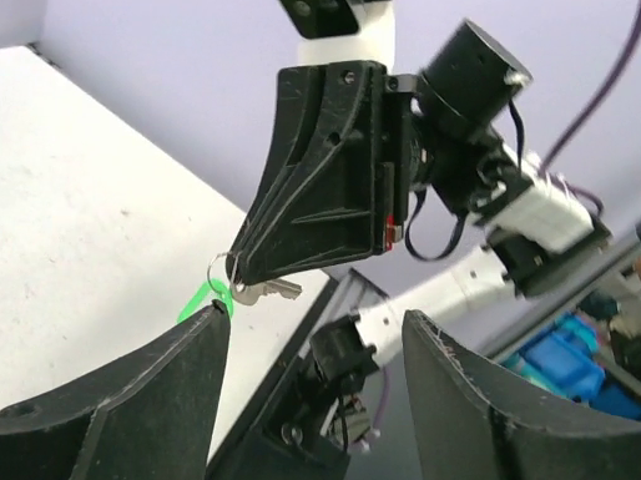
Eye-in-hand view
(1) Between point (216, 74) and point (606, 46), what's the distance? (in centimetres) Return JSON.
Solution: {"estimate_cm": 59.0}
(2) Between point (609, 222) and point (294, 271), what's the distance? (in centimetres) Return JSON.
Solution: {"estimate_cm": 66.0}
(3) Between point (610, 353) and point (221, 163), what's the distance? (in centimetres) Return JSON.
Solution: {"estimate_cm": 114.4}
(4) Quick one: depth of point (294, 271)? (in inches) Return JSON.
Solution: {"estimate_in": 9.3}
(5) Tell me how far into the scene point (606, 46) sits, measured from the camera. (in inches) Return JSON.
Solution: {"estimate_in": 24.9}
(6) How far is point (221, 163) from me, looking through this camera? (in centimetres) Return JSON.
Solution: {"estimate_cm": 92.4}
